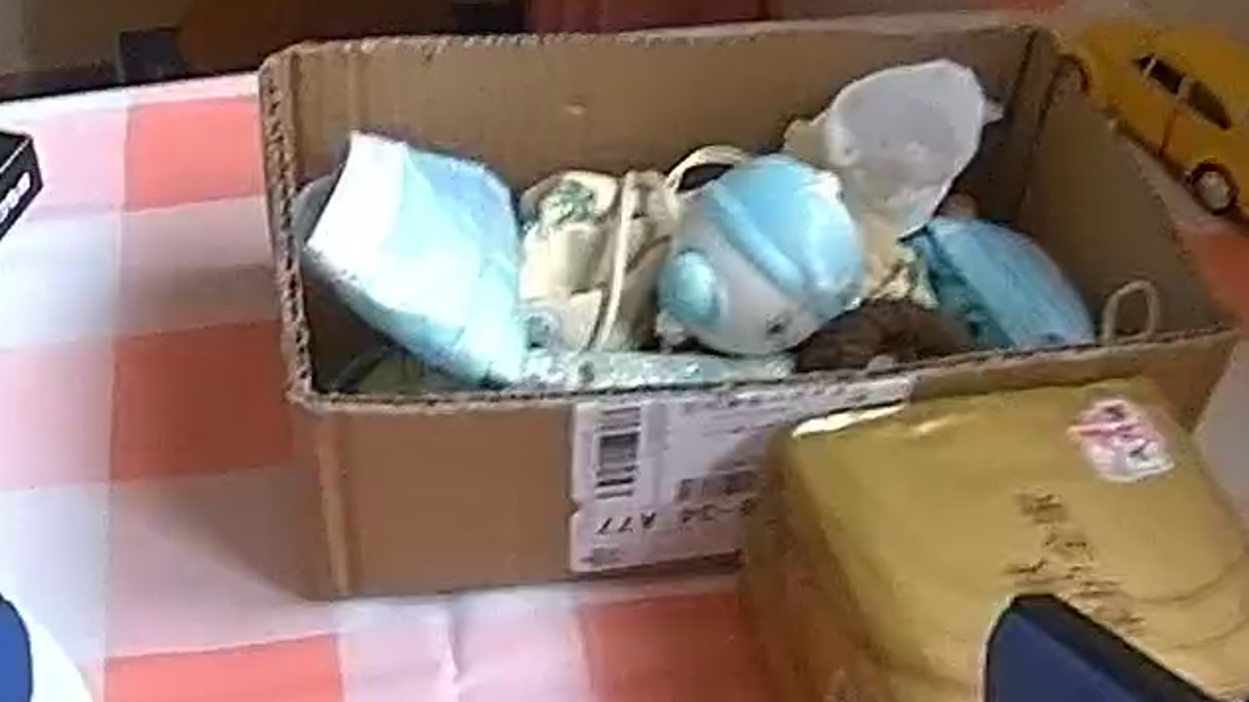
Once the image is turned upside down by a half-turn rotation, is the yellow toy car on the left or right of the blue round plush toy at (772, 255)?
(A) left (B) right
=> A
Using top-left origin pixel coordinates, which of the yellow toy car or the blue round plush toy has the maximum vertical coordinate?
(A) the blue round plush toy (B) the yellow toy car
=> A
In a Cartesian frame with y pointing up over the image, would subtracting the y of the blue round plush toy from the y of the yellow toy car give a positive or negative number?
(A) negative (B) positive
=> B
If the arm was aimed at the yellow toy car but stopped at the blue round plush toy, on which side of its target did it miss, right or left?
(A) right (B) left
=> B
